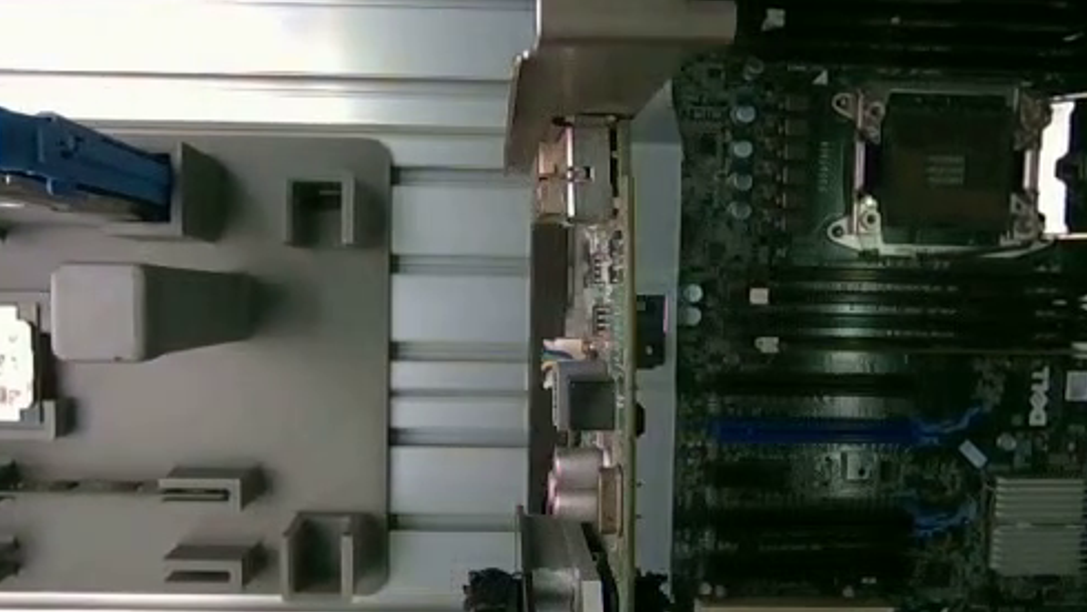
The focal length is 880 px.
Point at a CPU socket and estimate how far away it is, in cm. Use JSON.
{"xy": [943, 149], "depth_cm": 38.0}
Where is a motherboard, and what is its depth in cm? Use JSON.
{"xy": [952, 442], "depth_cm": 39.1}
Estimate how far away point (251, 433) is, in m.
0.400
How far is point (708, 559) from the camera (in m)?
0.392
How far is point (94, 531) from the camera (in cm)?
40.1
